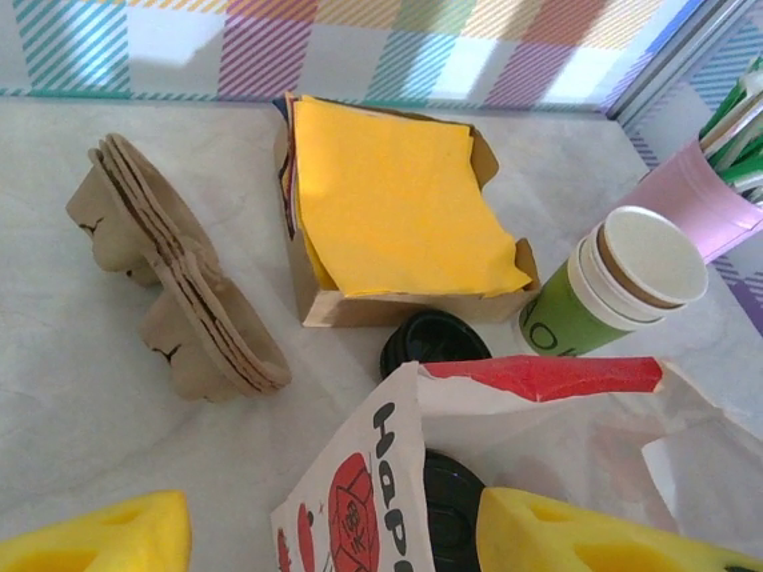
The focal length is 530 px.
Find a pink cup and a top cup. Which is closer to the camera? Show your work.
Pink cup: at (684, 191), depth: about 46.7 cm
Top cup: at (658, 259), depth: about 38.5 cm
Comparison: 38.5 < 46.7
Closer to the camera: top cup
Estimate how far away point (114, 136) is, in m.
0.353
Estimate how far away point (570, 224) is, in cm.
60.4
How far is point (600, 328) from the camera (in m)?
0.415
